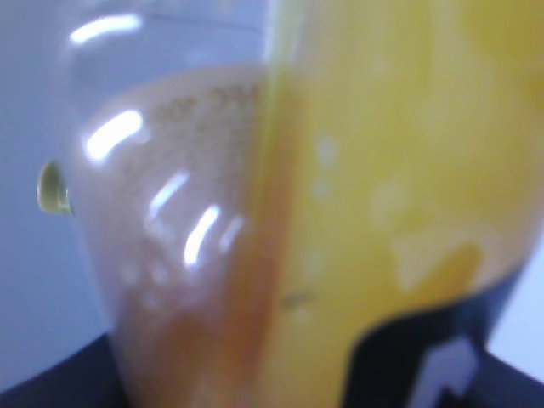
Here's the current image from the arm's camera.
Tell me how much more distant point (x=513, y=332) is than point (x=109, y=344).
118 millimetres

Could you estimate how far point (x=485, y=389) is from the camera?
66 millimetres

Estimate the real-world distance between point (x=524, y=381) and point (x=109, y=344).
74 millimetres

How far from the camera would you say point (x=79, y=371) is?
71 millimetres

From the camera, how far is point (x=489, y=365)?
75 millimetres

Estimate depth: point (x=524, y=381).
69 millimetres

